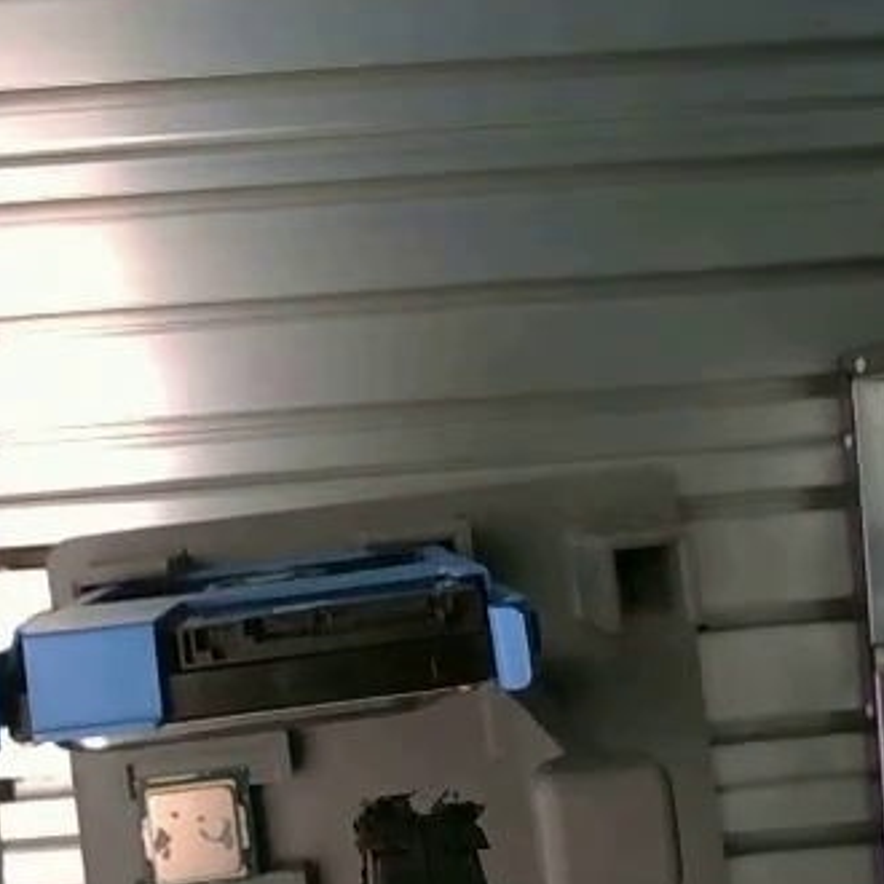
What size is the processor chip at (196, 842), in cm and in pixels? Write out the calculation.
True size ≈ 3.5 cm
Edges: (189, 779), (202, 883)
Size in the image = √((202 − 189)² + (883 − 779)²) = 105 px
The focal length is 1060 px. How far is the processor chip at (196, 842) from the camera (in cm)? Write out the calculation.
Distance from the camera = focal length × true size / size in the image = 1060 × 3.5 / 105 = 35.3 cm
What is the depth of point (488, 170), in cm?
37.2
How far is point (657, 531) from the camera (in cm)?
33.1
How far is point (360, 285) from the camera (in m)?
0.370
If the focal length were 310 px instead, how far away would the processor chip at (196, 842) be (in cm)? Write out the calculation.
Distance from the camera = focal length × true size / size in the image = 310 × 3.5 / 105 = 10.3 cm
